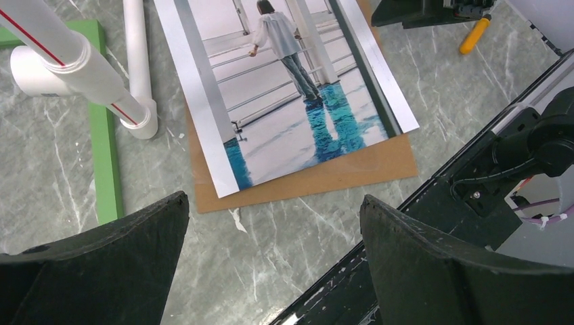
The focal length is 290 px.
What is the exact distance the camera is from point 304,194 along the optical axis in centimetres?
38.4

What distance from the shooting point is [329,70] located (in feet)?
1.411

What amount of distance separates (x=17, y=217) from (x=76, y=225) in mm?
66

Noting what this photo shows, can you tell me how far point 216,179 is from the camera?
0.371 m

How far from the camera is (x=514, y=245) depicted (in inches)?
16.07

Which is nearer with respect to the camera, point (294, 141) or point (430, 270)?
point (430, 270)

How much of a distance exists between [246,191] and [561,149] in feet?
1.184

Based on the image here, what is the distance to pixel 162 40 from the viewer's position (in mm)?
410

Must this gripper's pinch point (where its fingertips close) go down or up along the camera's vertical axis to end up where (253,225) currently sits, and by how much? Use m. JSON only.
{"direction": "down", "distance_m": 0.060}

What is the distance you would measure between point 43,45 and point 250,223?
265 mm

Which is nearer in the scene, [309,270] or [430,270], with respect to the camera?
[430,270]

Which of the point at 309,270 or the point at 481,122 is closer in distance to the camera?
the point at 309,270

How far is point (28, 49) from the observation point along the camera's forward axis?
208mm

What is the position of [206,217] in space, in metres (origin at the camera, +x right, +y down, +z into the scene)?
(-0.099, 0.066, 0.365)

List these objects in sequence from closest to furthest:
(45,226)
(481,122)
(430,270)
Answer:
(430,270) → (45,226) → (481,122)

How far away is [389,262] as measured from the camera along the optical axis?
108mm

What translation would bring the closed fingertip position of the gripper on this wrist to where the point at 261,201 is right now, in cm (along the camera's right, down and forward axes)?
(-2.5, 3.0, 22.6)

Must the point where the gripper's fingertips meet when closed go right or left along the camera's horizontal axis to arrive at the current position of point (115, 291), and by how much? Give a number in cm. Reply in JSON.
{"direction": "left", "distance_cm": 4.4}

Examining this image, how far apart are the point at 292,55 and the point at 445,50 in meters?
0.256

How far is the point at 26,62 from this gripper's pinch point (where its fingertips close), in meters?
0.207

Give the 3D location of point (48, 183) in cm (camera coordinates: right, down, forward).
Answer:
(-28.8, 2.3, 35.0)

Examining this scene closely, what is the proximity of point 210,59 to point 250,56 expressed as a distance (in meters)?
0.056

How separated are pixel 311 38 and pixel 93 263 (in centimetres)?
43.2

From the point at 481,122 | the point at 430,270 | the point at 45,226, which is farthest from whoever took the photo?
the point at 481,122

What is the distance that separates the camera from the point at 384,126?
42.0 centimetres

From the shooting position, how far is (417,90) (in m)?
0.448

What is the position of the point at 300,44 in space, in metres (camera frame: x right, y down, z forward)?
(0.022, -0.179, 0.434)
